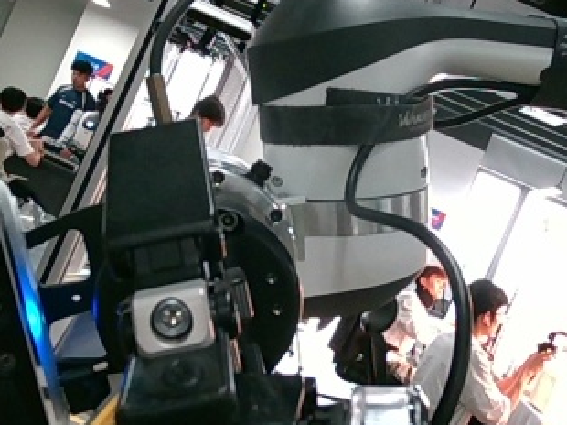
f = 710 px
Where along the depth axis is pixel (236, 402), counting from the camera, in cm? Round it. Pixel (236, 402) sits about 13 cm away.
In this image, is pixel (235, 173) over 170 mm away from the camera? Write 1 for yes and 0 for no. 1
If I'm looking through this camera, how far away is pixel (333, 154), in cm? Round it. Roughly 36 cm from the viewpoint.
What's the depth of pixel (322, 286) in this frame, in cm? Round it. Around 37 cm.
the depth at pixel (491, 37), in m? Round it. Around 0.36 m.
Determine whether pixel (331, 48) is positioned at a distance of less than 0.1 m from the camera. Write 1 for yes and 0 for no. 0
